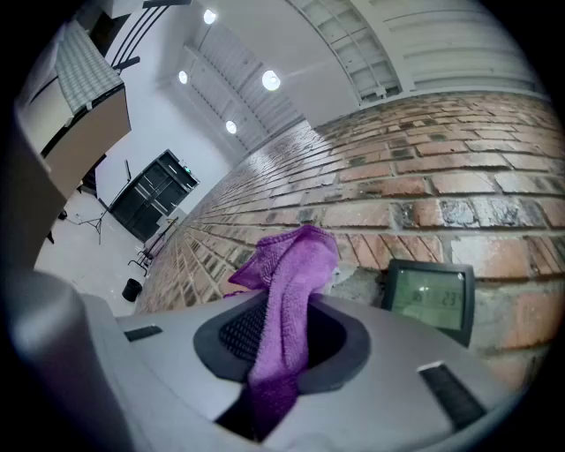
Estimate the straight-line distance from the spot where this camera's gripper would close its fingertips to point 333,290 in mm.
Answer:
79

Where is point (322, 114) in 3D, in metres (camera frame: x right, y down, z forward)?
(0.298, -0.832, 0.811)

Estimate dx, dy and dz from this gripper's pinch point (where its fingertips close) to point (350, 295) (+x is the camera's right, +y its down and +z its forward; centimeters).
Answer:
(8.1, 2.4, 2.0)

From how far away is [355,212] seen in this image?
199 millimetres

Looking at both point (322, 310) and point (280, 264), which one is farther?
point (280, 264)

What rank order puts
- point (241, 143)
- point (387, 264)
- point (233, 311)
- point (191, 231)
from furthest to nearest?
point (241, 143)
point (191, 231)
point (387, 264)
point (233, 311)

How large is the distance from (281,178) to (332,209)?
338 mm

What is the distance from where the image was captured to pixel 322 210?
0.249 meters

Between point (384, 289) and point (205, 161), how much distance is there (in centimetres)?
597.1

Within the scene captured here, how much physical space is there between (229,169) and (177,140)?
7.741 ft

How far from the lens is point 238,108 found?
381.1 cm

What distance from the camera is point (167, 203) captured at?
12.707 feet

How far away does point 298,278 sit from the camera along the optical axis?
0.300 ft

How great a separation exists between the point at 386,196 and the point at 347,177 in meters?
0.113

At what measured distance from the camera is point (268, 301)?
0.085 metres

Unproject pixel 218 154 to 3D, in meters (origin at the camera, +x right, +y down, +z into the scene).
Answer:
(-2.619, -2.877, 4.732)

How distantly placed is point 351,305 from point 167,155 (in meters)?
6.210

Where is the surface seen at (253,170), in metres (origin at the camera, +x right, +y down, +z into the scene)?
(-0.253, -0.469, 1.094)

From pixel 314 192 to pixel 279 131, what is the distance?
4.552 metres

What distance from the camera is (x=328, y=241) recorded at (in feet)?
0.370

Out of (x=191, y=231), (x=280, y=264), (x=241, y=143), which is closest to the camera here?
(x=280, y=264)

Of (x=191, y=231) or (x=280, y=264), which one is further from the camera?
(x=191, y=231)

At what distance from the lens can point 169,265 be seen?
0.837 m

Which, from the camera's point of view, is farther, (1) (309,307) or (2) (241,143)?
(2) (241,143)

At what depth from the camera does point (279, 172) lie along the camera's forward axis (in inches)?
23.36

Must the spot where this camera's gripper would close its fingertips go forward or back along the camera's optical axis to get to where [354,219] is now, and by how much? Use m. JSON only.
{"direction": "forward", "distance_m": 0.085}

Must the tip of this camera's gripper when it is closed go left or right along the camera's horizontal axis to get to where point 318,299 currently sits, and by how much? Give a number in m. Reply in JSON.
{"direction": "right", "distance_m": 0.031}
